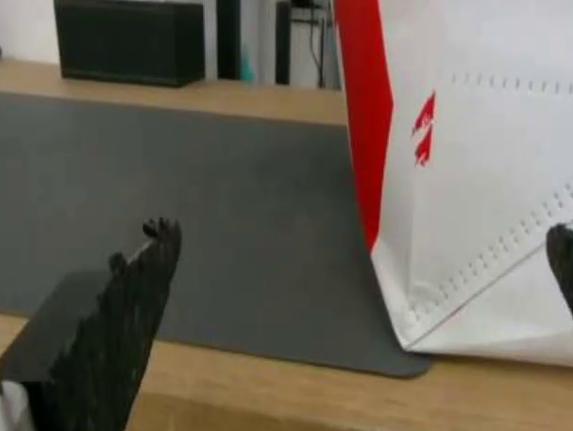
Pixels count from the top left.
the spot at 338,348 observed depth (cm): 22.9
the black tissue box at 129,41 distance from viewpoint (cm): 76.8
spatial distance the spot at 484,172 to the black tissue box at 129,41 (cm): 69.7
point-to-point distance the spot at 275,272–the spot at 338,348 (cm): 7.5
nearer the camera, the spot at 484,172 or the spot at 13,161: spot at 484,172
the spot at 210,204 z distance from camera (cm): 38.7
nearer item, the spot at 275,272 vs the spot at 149,136: spot at 275,272
